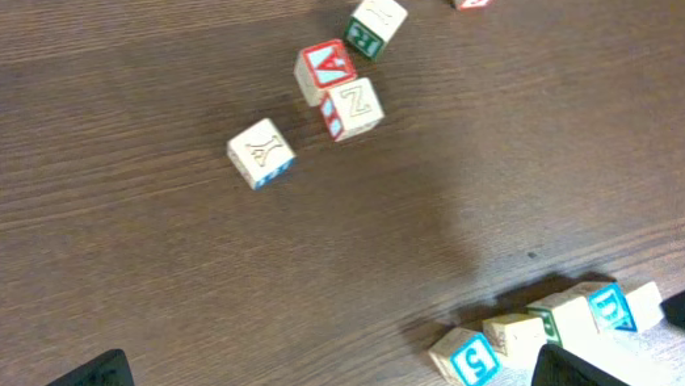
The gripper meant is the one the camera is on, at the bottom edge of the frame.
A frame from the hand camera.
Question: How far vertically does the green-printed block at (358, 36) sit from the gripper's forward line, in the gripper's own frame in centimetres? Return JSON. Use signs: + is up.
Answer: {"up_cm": 5.6}

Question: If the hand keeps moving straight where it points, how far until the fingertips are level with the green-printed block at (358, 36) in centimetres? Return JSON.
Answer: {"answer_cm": 26.2}

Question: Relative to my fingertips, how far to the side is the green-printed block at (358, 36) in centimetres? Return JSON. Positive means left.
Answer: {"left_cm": -1.7}

